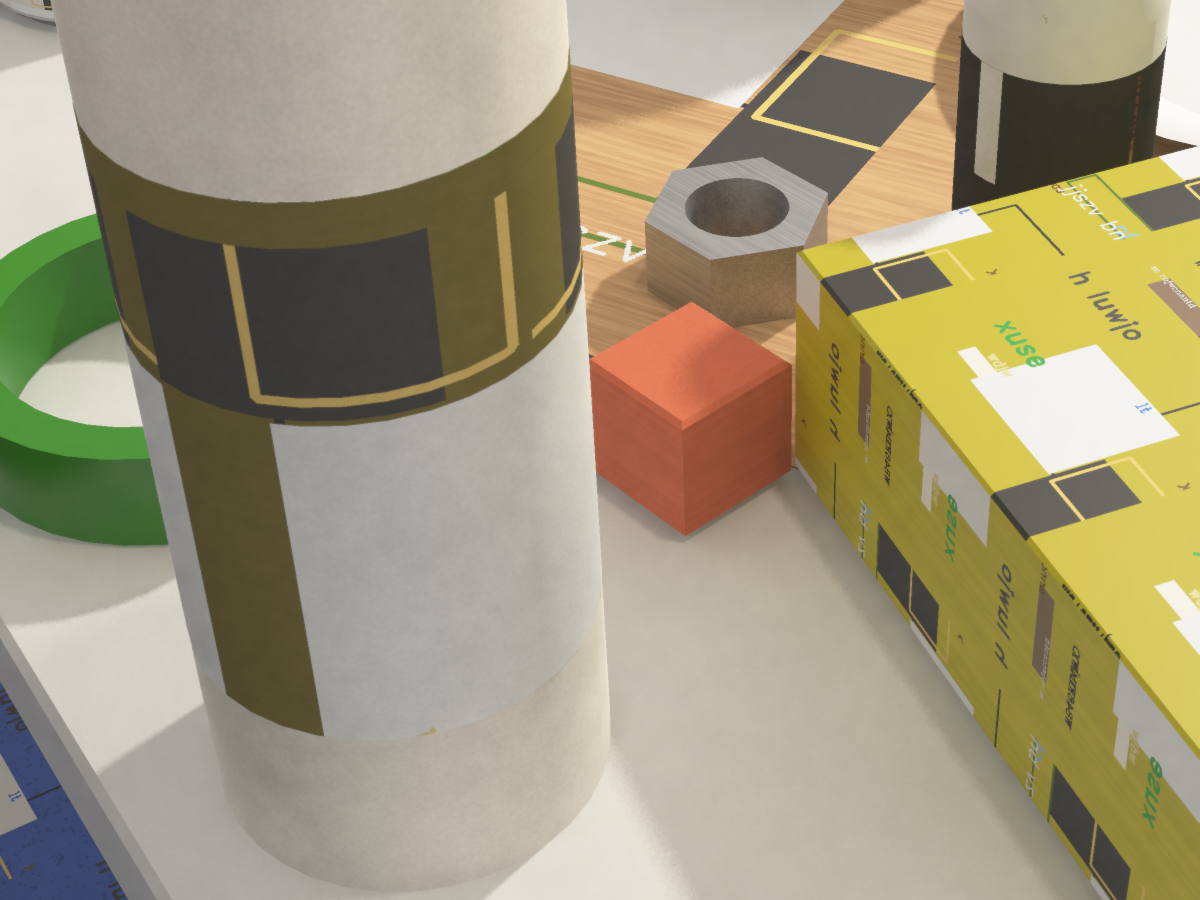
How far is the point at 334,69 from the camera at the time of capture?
0.32m

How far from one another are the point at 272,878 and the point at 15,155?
268mm

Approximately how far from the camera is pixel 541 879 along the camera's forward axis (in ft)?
1.42

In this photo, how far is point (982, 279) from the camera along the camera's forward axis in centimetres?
46.9

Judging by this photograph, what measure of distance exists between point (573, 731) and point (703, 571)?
0.240 ft

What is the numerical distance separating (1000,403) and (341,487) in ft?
0.44

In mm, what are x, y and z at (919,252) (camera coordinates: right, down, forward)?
(64, -40, 477)

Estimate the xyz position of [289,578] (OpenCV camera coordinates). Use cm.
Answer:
(-5.0, 2.1, 38.3)

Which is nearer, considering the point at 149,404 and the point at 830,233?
the point at 149,404

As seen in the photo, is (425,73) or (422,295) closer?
(425,73)

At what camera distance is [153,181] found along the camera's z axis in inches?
13.41

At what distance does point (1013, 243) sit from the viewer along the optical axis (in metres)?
0.48

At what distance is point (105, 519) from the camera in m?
0.50

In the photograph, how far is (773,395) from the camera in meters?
0.50

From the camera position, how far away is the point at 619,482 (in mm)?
510

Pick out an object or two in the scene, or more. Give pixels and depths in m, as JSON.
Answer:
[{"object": "cube", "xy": [690, 417], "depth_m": 0.482}]

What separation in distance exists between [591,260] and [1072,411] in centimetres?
17.3

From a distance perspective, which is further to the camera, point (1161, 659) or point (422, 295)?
point (1161, 659)
